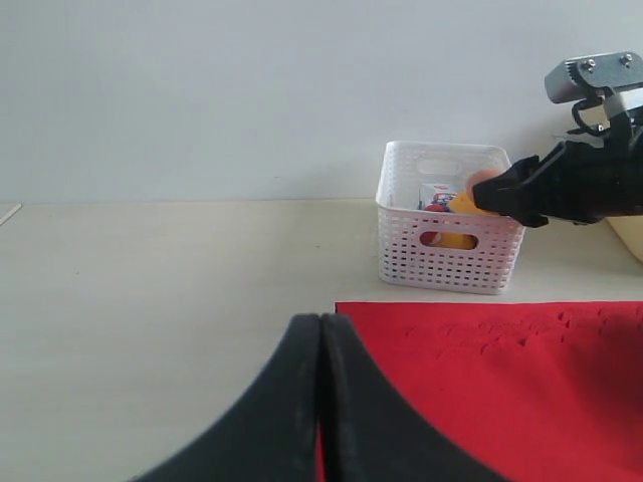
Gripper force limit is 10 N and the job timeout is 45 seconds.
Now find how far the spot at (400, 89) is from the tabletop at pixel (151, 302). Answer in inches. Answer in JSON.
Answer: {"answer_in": 15.5}
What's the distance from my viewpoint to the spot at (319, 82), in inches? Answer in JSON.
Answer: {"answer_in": 24.7}
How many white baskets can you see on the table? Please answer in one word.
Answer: One
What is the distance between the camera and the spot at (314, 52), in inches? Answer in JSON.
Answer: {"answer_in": 24.1}
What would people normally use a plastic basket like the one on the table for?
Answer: It is normally used for holding and carrying small items.
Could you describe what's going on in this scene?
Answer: A pale table stands against a plain light wall, with a red cloth spread over part of it. Behind the cloth there are a few colorful items gathered in a container, and a dark robotic gripper reaches in from the right. A dark pointed shape also rises from the bottom edge of the view.
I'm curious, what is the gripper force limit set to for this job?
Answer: 10 N
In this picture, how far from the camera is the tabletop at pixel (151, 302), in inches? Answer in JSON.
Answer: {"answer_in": 19.1}
